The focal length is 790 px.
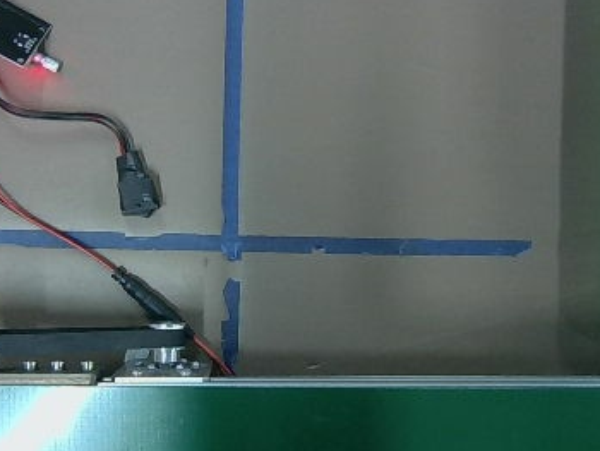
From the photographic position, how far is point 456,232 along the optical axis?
0.490 meters

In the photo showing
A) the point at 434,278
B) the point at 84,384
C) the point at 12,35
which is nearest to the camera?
the point at 84,384

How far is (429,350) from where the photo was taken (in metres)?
0.488

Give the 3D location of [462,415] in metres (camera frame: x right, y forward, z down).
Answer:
(0.084, 0.412, 0.099)

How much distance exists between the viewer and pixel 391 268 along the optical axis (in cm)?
48.6

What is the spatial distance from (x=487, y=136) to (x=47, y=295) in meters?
0.283

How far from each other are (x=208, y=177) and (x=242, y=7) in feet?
0.342

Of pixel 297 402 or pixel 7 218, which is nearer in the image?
pixel 297 402

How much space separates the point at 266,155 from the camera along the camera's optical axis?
48.1 centimetres

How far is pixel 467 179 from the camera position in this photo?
49.1cm

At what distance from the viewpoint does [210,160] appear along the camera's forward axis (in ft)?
1.568

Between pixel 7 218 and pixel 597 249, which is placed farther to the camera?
pixel 597 249

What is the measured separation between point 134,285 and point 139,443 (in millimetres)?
101

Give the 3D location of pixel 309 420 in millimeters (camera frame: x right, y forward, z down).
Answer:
(5, 407, 101)

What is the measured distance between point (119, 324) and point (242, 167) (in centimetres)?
11.9

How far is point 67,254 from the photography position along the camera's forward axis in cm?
47.0

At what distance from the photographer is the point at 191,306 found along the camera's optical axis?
47.6 centimetres

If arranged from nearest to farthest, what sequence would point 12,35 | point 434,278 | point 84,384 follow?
1. point 84,384
2. point 12,35
3. point 434,278

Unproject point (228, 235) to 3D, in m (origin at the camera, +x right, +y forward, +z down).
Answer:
(-0.043, 0.478, 0.006)

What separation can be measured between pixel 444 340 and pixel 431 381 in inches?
2.95

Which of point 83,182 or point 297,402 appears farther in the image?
point 83,182

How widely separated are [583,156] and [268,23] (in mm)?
213

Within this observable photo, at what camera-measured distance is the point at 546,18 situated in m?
0.497
